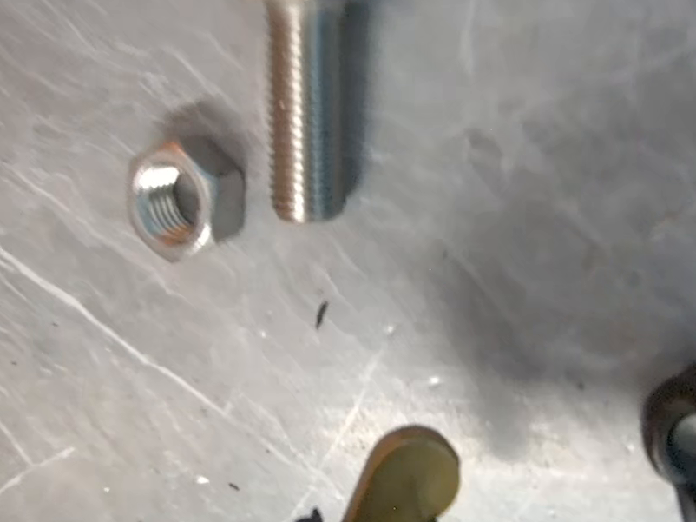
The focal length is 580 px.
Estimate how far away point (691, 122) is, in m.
0.100
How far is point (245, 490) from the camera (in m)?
0.152
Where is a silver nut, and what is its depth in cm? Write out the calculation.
Location: (181, 179)
Edge pixels: (131, 222), (238, 168)
Span in the image = sqrt((238 - 131)^2 + (222 - 168)^2) = 120 px
True span ≈ 2.7 cm
Depth = focal length * true span / span in the image = 580 * 2.7 / 120 = 13.1 cm
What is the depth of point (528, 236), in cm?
11.4
